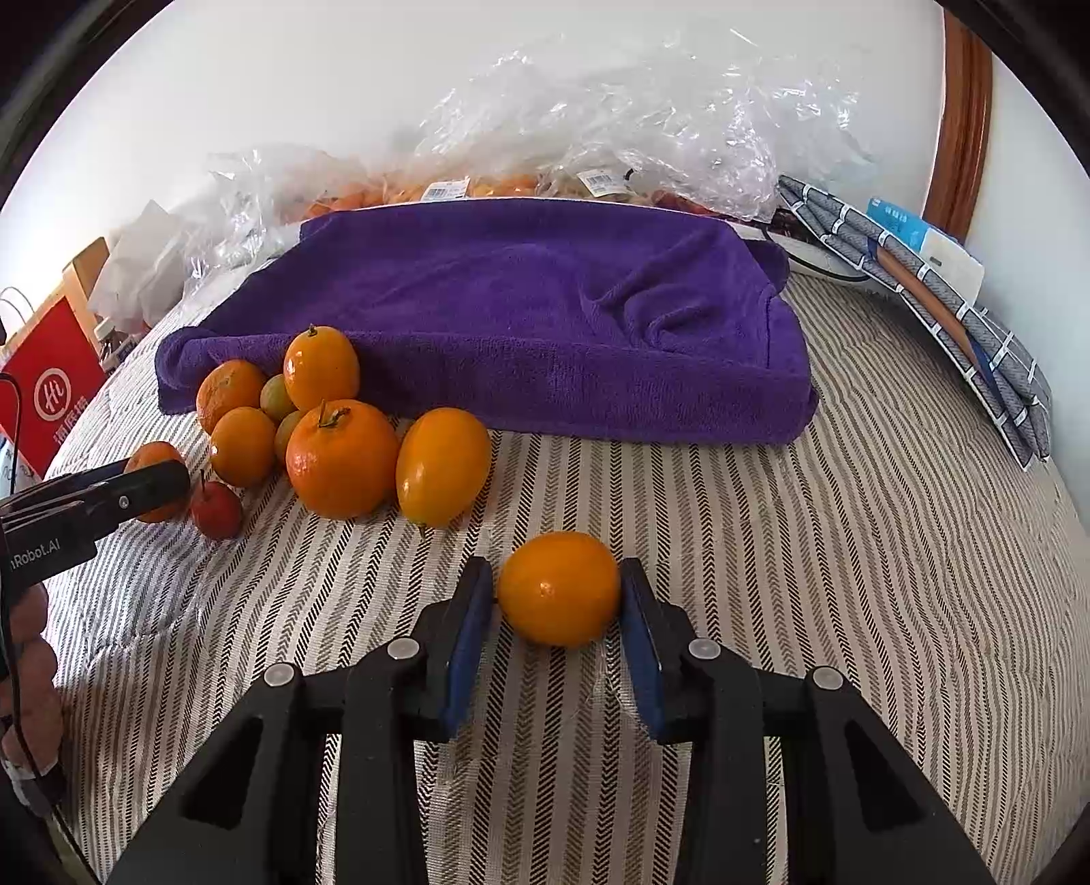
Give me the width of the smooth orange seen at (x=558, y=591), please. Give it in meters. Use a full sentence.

The true width of the smooth orange seen at (x=558, y=591) is 0.031m.

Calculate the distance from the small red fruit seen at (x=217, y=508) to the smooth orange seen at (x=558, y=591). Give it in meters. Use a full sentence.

As the crow flies, the small red fruit seen at (x=217, y=508) to the smooth orange seen at (x=558, y=591) is 0.135m.

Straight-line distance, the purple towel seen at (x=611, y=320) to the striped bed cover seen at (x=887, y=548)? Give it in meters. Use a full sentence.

The straight-line distance between the purple towel seen at (x=611, y=320) and the striped bed cover seen at (x=887, y=548) is 0.168m.

